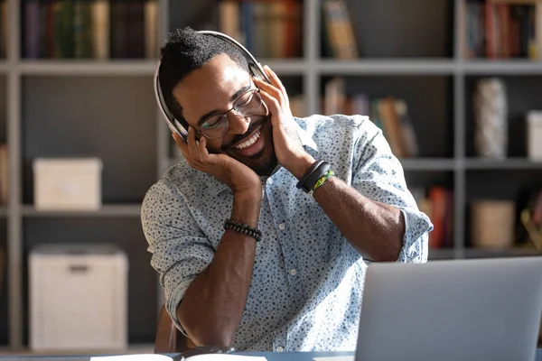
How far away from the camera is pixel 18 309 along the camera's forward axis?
226 inches

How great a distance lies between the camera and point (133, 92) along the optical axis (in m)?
6.15

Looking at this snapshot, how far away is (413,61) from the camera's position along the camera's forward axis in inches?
227

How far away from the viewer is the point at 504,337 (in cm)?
189

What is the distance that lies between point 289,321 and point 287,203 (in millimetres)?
299

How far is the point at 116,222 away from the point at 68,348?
31.6 inches

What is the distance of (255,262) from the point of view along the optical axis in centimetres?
284

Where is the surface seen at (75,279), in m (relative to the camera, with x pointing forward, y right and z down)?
(5.64, -0.84, 0.43)

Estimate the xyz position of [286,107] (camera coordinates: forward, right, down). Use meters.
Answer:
(2.85, 0.03, -0.16)

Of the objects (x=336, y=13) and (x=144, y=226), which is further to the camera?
(x=336, y=13)

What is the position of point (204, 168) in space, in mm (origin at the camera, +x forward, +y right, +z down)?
(2827, -143, -26)

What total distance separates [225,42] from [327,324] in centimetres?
65

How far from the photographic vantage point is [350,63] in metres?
5.74

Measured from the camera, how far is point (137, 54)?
580cm

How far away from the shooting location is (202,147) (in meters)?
2.78

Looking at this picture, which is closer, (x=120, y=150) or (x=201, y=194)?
(x=201, y=194)

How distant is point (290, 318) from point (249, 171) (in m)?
0.32

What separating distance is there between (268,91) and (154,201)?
0.35m

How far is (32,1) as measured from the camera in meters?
5.83

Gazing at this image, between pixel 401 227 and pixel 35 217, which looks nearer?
pixel 401 227

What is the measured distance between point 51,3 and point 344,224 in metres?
3.56
